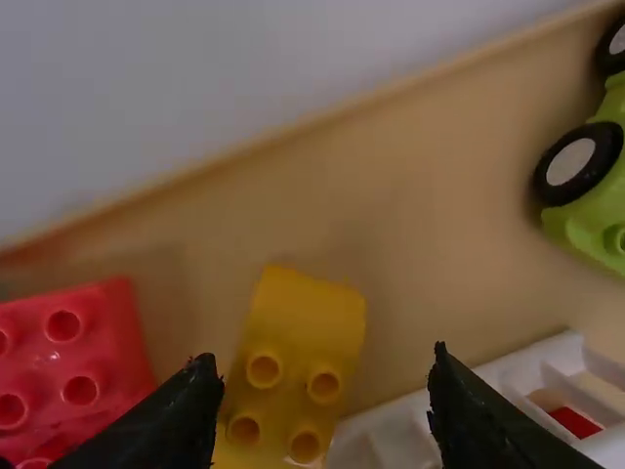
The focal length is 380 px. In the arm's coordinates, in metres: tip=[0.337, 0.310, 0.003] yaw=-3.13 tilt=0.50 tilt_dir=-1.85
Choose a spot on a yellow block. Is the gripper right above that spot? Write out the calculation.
Yellow block: at (293, 333)
Spot straight below the gripper: (321, 373)
Error right in the image ≈ -0.007 m
Error up in the image ≈ 0.010 m
Image right, in the arm's axes = (cos(yaw), sin(yaw)) = (cos(-3.13), sin(-3.13)) = (-1.000, -0.012)
Image up, in the arm's axes = (-sin(yaw), cos(yaw)) = (0.012, -1.000)
Move = error right × image right + error up × image up = -0.007 × (-1.000, -0.012) + 0.010 × (0.012, -1.000) = (0.007, -0.010) m
Target = tip + move = (0.337, 0.310) + (0.007, -0.010) = (0.344, 0.300) m
Distance to move = √(0.007² + (-0.010)²) = 0.012 m
Lined up (within 0.02 m)? 0.012 < 0.02, so yes
